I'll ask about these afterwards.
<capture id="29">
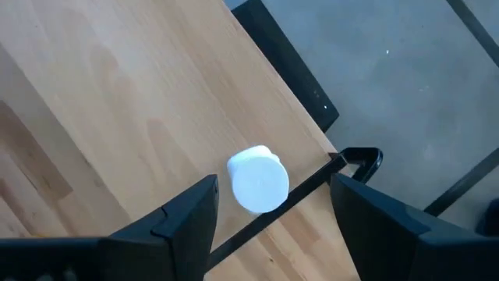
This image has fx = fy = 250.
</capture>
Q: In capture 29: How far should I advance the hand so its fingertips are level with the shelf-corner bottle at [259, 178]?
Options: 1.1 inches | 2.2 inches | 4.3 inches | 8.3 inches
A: 2.2 inches
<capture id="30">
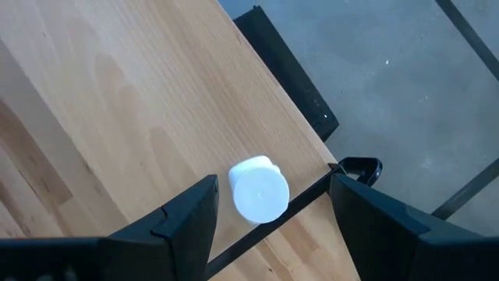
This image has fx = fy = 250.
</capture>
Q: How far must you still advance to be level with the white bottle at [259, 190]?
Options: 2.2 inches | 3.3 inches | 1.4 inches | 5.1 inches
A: 2.2 inches
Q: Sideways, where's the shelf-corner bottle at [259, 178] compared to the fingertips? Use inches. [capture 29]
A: left: 0.3 inches
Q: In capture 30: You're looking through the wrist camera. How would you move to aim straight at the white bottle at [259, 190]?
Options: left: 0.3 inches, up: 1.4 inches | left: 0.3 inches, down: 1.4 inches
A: left: 0.3 inches, down: 1.4 inches
